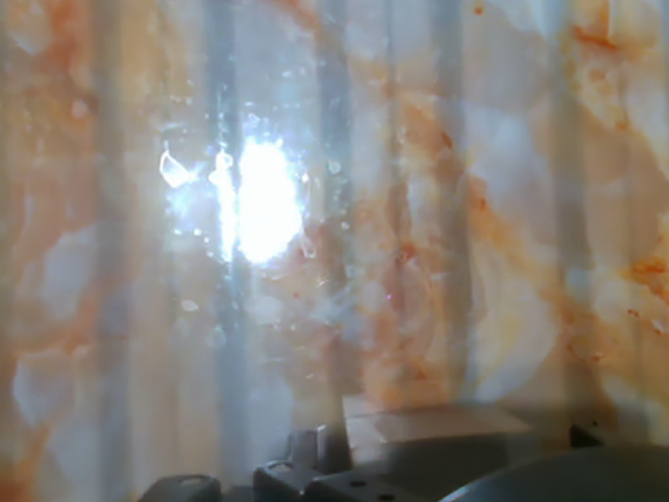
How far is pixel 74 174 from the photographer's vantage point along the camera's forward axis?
297 millimetres

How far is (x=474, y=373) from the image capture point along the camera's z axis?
29.4 cm

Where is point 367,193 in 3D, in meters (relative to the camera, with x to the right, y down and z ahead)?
(0.013, -0.023, 0.298)

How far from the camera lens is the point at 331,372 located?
0.962 feet

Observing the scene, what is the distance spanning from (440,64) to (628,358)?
0.136 meters

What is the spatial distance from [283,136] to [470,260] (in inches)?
3.48

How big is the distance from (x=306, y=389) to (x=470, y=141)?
11.6cm

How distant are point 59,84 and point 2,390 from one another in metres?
0.122

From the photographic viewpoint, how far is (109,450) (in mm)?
290

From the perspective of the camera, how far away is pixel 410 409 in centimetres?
29.2

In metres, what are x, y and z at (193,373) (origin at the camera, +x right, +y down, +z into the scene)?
(-0.055, 0.048, 0.293)

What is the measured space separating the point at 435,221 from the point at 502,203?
0.027m

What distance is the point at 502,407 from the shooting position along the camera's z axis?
0.961 ft

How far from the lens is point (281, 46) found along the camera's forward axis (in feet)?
0.989

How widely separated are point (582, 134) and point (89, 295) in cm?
20.3

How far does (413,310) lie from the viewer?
0.968 feet

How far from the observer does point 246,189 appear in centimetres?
29.8

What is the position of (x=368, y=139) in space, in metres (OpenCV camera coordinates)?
(0.014, -0.044, 0.299)
